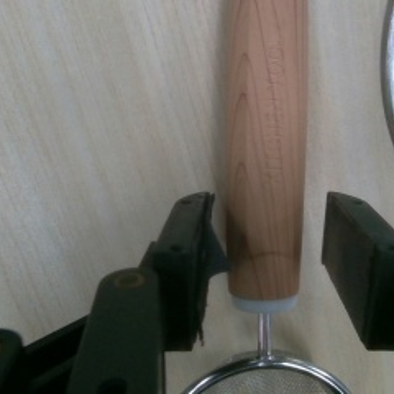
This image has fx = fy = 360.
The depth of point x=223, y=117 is 11.9 centimeters.
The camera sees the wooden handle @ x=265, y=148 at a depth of 10.2 centimeters.
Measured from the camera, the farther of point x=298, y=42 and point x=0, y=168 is point x=0, y=168.
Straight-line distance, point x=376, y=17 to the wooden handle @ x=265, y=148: 6.1 centimeters.
